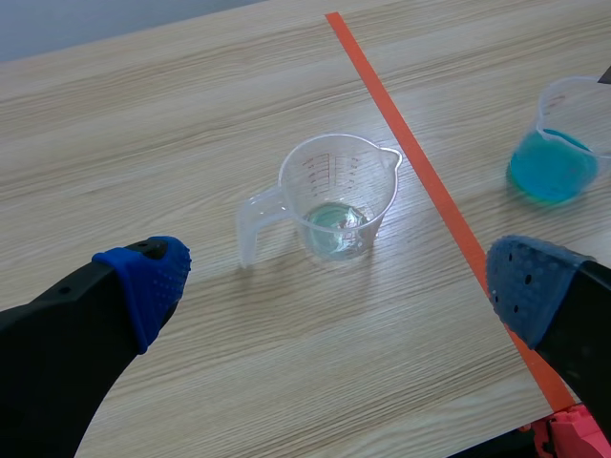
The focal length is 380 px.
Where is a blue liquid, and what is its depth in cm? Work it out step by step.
Location: (550, 169)
Edges: (520, 145), (584, 188)
Size in the image = sqrt((584 - 520)**2 + (188 - 145)**2) = 77 px
Actual size ~ 7.0 cm
Distance from the camera = focal length * actual size / size in the image = 380 * 7.0 / 77 = 34.5 cm
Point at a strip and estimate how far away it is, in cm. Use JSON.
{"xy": [552, 386], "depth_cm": 30.0}
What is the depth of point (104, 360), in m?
0.08
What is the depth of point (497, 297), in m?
0.10
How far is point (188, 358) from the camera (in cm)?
32.3
